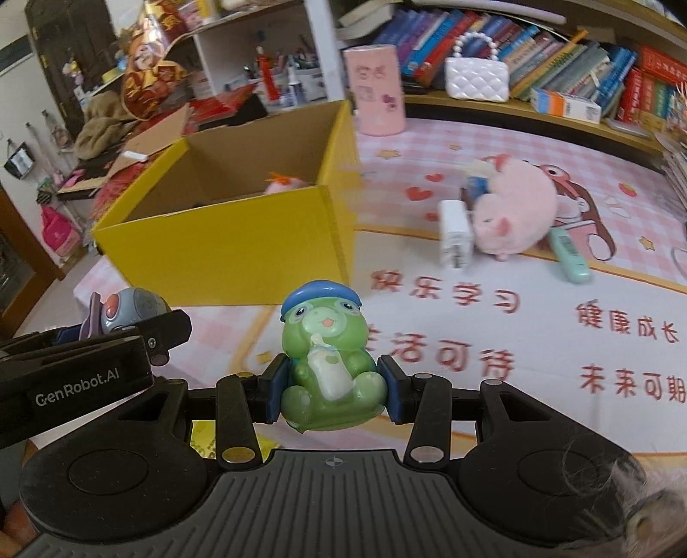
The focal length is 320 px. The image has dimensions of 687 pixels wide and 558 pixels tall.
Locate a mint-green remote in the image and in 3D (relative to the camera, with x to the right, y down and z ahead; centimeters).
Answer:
[569,256], at (22.6, -2.8, 24.4)

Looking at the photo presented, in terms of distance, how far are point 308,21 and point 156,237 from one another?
0.877 metres

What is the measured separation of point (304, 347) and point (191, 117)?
31.88 inches

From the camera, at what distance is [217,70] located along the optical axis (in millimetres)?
735

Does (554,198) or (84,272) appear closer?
(554,198)

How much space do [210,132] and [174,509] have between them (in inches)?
17.21

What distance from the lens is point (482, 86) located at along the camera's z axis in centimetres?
47.0

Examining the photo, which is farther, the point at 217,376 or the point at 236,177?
the point at 236,177

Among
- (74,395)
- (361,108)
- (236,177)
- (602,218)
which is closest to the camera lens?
(74,395)

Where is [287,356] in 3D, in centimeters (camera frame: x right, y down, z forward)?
(-1.9, 3.0, 13.4)

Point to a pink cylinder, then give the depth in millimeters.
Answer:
(380, 92), 457 millimeters

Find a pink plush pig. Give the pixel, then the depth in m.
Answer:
(511, 216), 0.247 m

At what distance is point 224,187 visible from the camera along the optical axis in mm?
439

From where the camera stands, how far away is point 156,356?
0.451 ft

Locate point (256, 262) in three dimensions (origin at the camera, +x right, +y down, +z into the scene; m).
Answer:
(-0.061, -0.019, 0.252)

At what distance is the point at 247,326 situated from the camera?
28.5cm

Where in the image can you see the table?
(536, 343)

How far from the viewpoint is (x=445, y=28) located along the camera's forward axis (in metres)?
0.456

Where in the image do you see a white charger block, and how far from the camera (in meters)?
(454,234), 0.259 meters

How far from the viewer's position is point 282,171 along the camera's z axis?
16.21 inches

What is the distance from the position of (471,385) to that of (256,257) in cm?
19.0

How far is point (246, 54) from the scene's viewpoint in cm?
80.0
